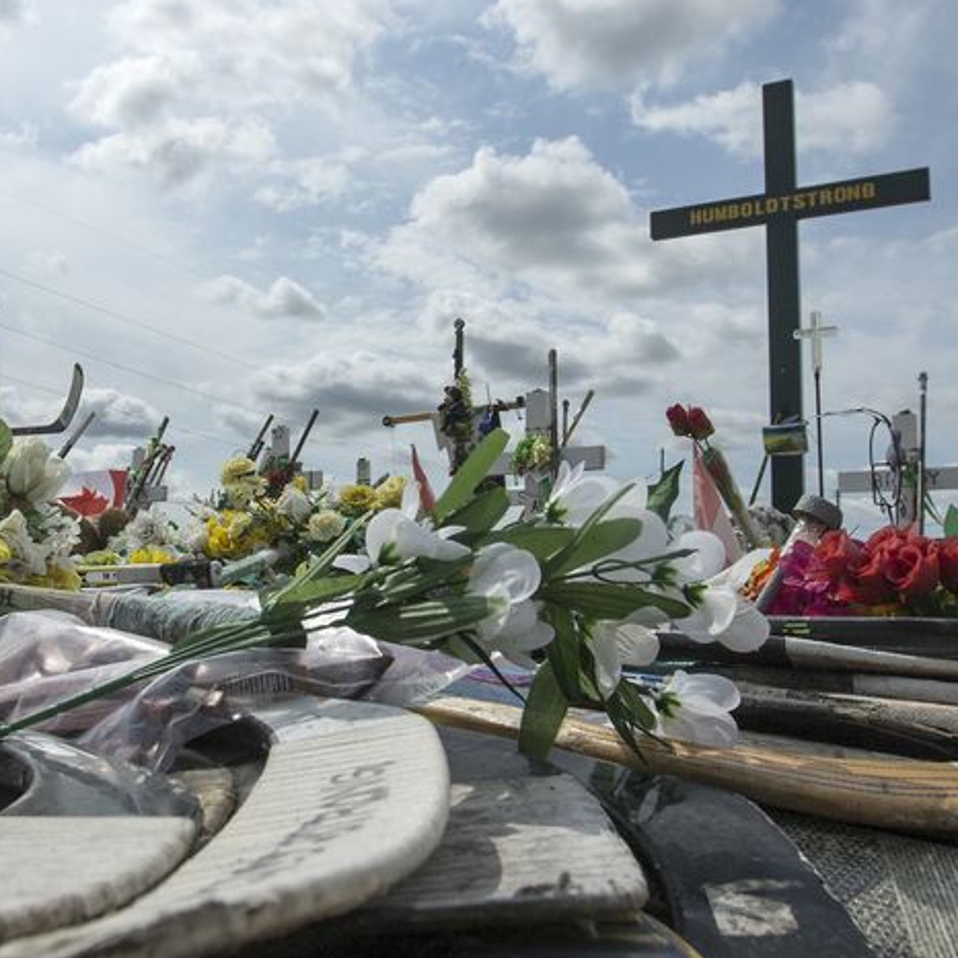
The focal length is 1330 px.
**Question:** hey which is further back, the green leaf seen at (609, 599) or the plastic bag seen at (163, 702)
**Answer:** the plastic bag

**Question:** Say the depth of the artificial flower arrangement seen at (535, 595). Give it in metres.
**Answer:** around 0.68 metres

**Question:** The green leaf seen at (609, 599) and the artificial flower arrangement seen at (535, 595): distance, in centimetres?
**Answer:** around 4 centimetres

